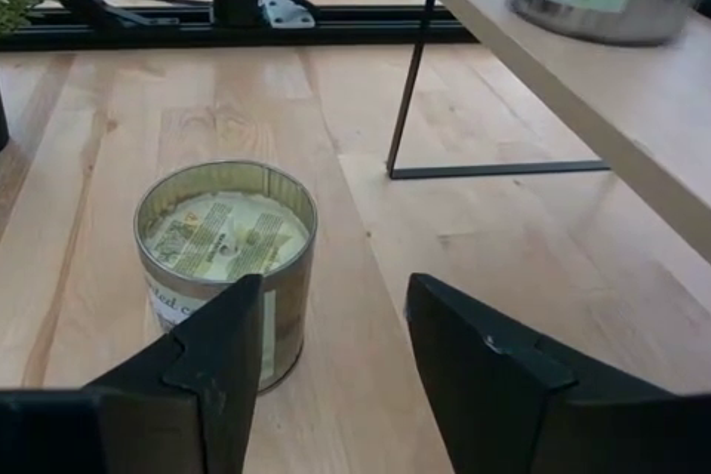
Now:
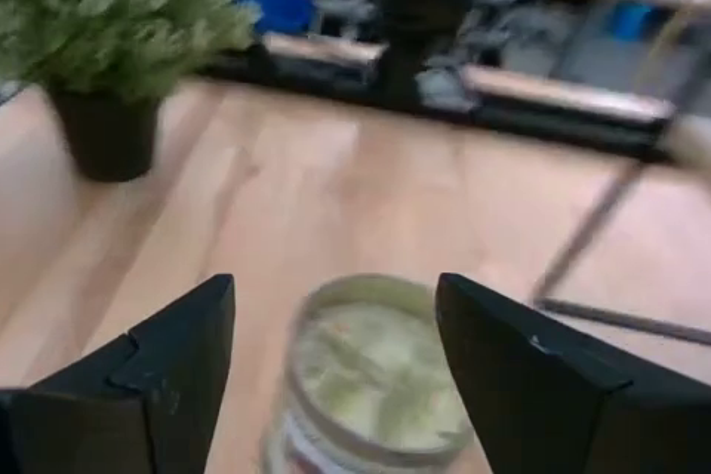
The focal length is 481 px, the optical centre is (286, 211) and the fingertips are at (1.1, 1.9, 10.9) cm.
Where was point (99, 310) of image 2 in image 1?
out of view
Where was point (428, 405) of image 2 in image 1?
[275, 256]
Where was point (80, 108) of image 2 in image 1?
out of view
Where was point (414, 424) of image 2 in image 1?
[261, 269]
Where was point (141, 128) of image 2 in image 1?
out of view
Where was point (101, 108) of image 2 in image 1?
out of view
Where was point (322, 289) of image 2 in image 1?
[163, 186]
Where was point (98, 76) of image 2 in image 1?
out of view
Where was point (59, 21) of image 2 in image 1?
out of view
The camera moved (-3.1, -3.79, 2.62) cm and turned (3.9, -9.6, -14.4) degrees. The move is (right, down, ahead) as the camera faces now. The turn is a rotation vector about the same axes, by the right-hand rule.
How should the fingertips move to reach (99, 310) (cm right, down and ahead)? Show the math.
Same point in image 1: out of view, so can't triangulate
Depth ≈ 27.7 cm
Right of the camera = (x − centre x) × depth ÷ focal length = (99 − 286) × 27.7 ÷ 481 = -10.8 cm
Down from the camera = (y − centre y) × depth ÷ focal length = (310 − 211) × 27.7 ÷ 481 = 5.7 cm
Offset = (right, down, depth) − fingertips = (-10.8, 5.7, 27.7) − (1.1, 1.9, 10.9) = (-11.9, 3.8, 16.8) cm
Between the fingers? no
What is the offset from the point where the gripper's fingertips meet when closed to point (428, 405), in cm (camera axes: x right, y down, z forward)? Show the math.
Same point in image 1: (275, 256)
Lens distortion: small
Without the rotation = (275, 256) rotated by (-3.9, 9.6, 14.4) degrees = (340, 295)
Parallax in y = 295 − 405 = -110 px
Pixels from centre = 295 − 211 = 84 px
Depth = (focal length × move down − pixels from centre × move ahead) ÷ parallax = (481 × (-3.79) − 84 × 2.62) ÷ (-110) = (-1822.99 − 220.08) ÷ (-110) = -2043.07 ÷ (-110) = 18.6 cm
Right of the camera = (x − centre x) × depth ÷ focal length = (428 − 286) × 18.6 ÷ 481 = 5.5 cm
Down from the camera = (y − centre y) × depth ÷ focal length = (405 − 211) × 18.6 ÷ 481 = 7.5 cm
Offset = (right, down, depth) − fingertips = (5.5, 7.5, 18.6) − (1.1, 1.9, 10.9) = (4.4, 5.6, 7.7) cm
Between the fingers? no
